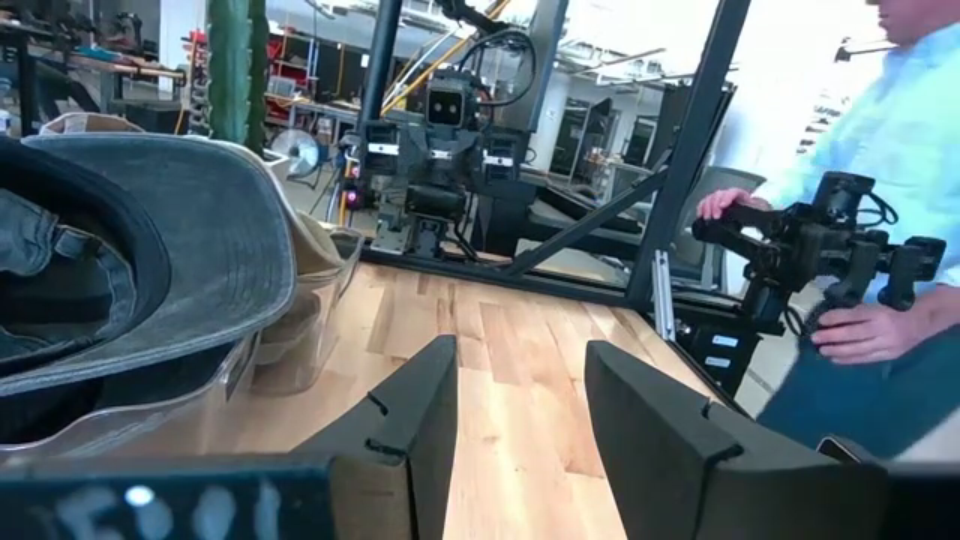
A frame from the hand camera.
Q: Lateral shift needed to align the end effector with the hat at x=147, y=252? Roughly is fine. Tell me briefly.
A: Probably 18 centimetres to the left.
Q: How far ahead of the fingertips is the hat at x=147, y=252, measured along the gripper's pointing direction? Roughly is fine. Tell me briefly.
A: 14 centimetres along the approach axis.
